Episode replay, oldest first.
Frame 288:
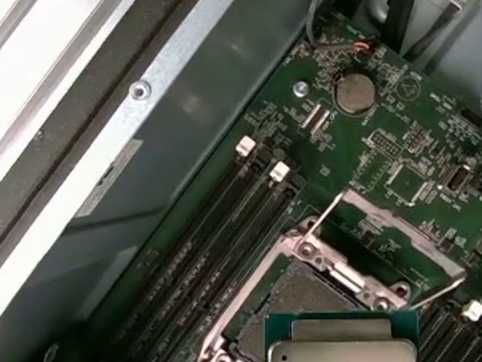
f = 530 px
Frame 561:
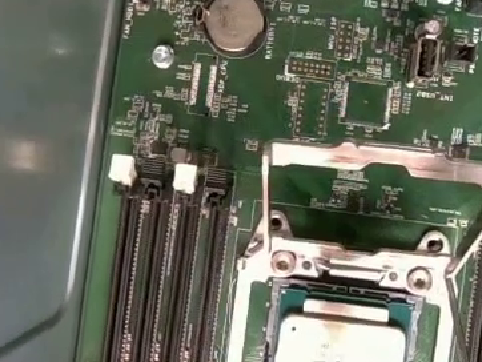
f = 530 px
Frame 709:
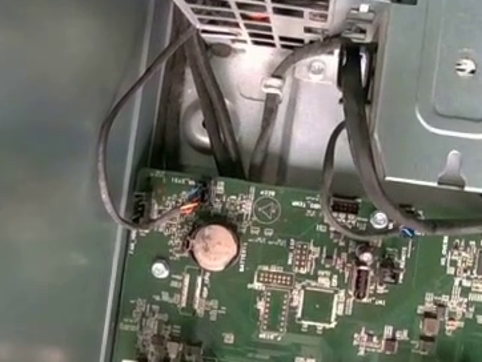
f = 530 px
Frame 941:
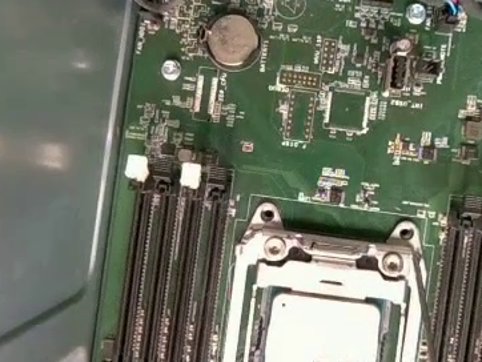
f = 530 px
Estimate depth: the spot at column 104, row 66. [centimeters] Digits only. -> 20.0
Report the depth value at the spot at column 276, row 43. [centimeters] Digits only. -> 21.0
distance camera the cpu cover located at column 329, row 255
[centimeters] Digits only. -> 20.4
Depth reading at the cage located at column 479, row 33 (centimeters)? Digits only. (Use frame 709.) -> 14.6
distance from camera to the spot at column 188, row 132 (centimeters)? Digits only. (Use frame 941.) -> 21.6
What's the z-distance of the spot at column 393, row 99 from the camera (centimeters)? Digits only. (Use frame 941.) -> 20.5
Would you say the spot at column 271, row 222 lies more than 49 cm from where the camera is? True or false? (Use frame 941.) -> false
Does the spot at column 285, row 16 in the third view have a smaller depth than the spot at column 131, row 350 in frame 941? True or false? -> true
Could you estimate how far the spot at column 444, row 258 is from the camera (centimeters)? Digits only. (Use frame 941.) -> 20.1
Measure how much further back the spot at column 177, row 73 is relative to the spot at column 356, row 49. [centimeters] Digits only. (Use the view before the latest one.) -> 8.3
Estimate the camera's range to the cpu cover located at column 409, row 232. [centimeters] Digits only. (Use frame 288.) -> 26.1
